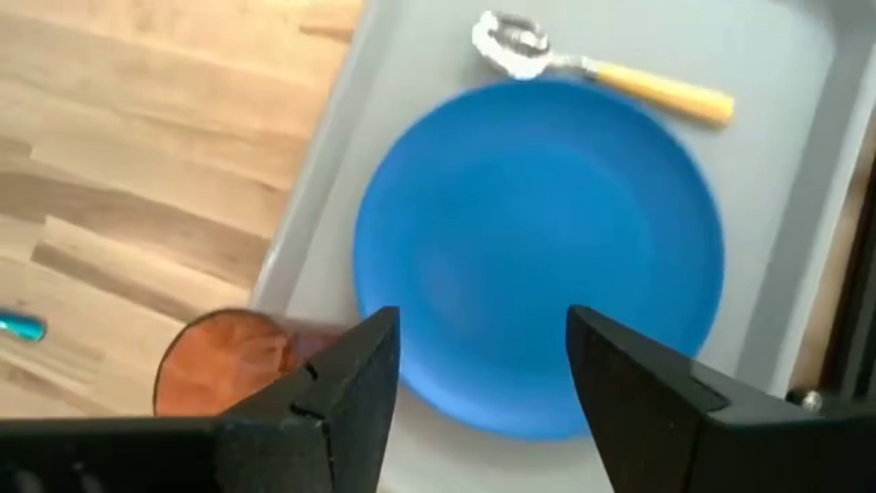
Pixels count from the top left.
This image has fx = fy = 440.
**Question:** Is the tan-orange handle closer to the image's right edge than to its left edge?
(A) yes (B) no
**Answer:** (A) yes

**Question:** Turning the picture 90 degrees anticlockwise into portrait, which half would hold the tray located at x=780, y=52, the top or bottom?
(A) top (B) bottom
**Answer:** (A) top

